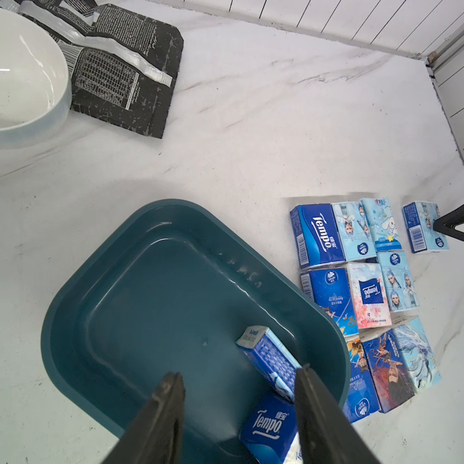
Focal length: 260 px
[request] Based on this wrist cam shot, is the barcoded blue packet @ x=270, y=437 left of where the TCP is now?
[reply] No.
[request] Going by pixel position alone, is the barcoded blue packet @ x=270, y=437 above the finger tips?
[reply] No.
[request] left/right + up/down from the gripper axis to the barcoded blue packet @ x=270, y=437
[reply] 1.2 inches right and 5.9 inches down.
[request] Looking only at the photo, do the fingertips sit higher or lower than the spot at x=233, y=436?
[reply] Higher.
